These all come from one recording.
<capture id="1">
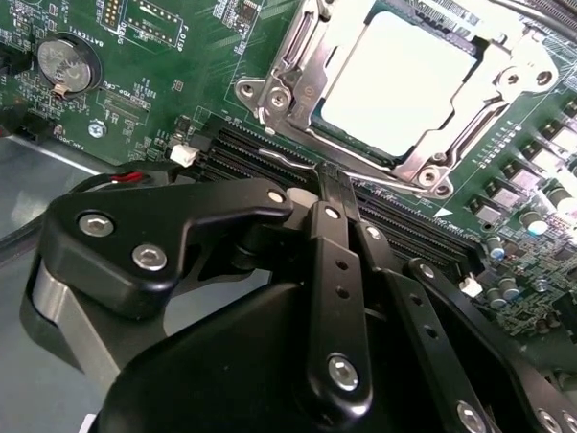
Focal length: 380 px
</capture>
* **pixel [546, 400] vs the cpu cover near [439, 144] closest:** pixel [546, 400]
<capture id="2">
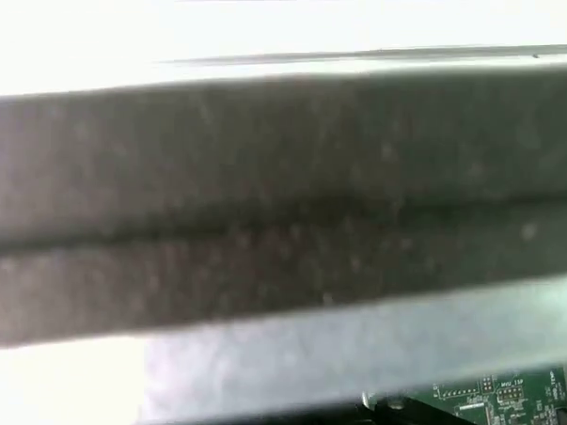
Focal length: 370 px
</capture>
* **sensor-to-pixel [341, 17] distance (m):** 0.21
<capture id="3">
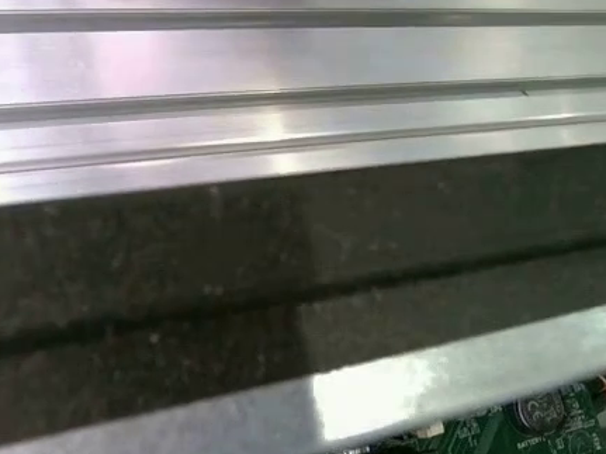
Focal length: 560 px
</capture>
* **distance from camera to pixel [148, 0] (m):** 0.23
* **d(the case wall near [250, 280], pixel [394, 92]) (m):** 0.24
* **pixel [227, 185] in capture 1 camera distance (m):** 0.11
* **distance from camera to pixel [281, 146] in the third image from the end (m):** 0.16
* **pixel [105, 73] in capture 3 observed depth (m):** 0.22
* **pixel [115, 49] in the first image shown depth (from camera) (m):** 0.14
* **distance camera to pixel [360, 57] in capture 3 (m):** 0.26
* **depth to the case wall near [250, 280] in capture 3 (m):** 0.04
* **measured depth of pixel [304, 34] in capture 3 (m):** 0.26
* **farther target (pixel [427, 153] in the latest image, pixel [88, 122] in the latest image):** pixel [427, 153] in the latest image
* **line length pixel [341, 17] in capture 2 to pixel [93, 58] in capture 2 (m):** 0.14
